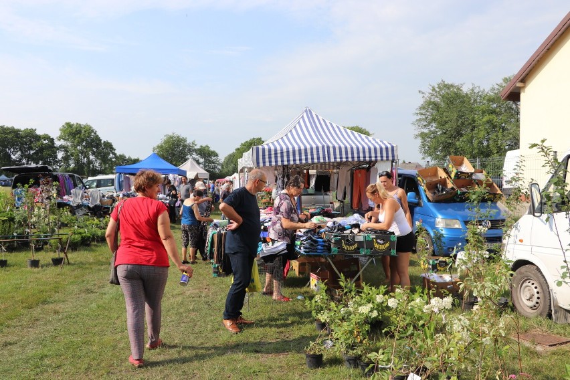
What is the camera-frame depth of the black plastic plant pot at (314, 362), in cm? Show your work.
Opposite edges: (305, 361), (322, 361)
True size parallel to the image plane ≈ 15.6 cm
Size in pixels = 322 − 305 = 17 px
Focal length ≈ 450 px
Depth = focal length × true size ÷ size in pixels = 450 × 15.6 ÷ 17 = 412.9 cm
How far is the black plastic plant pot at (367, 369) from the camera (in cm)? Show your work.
Opposite edges: (359, 366), (375, 366)
True size parallel to the image plane ≈ 14.1 cm
Size in pixels = 375 − 359 = 16 px
Depth = focal length × true size ÷ size in pixels = 450 × 14.1 ÷ 16 = 396.6 cm
